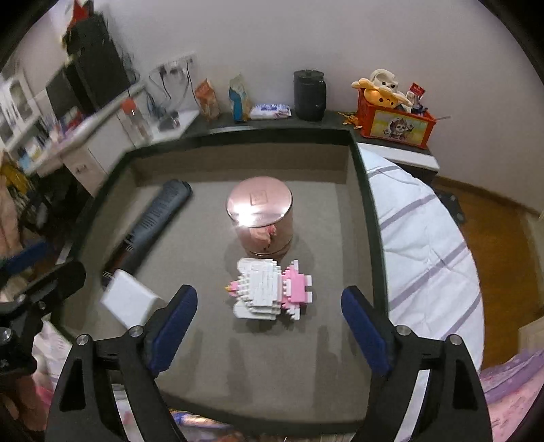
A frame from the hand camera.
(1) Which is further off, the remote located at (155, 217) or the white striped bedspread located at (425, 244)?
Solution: the remote
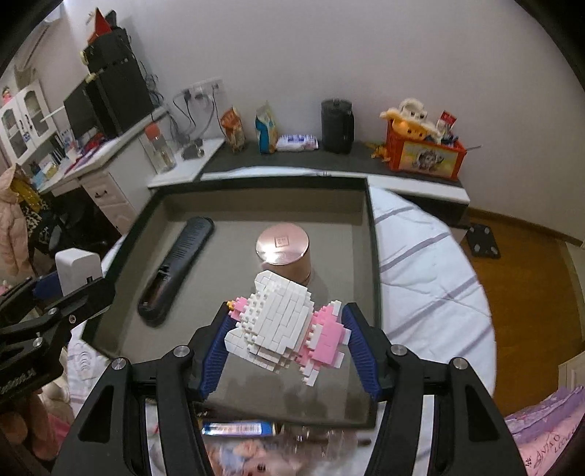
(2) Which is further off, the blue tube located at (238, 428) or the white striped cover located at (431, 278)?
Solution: the white striped cover
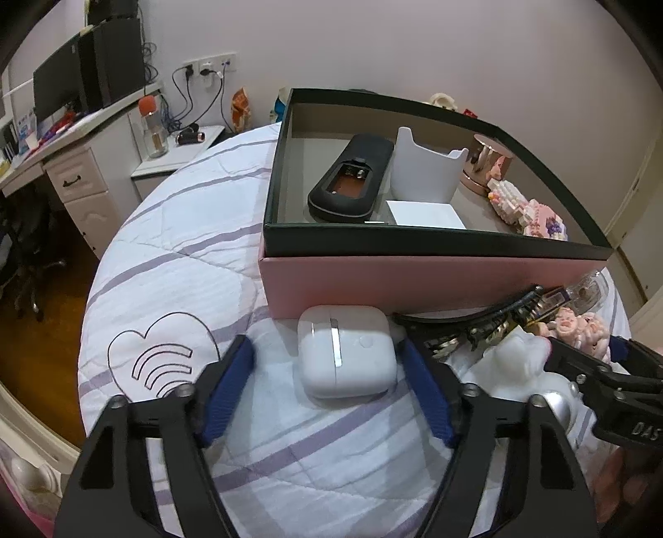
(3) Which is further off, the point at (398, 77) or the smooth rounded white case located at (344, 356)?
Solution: the point at (398, 77)
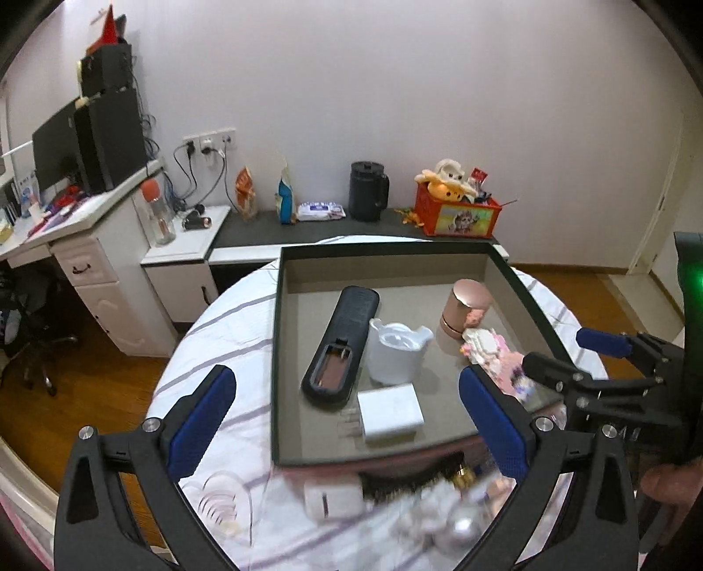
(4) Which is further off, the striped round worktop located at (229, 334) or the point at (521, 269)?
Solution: the point at (521, 269)
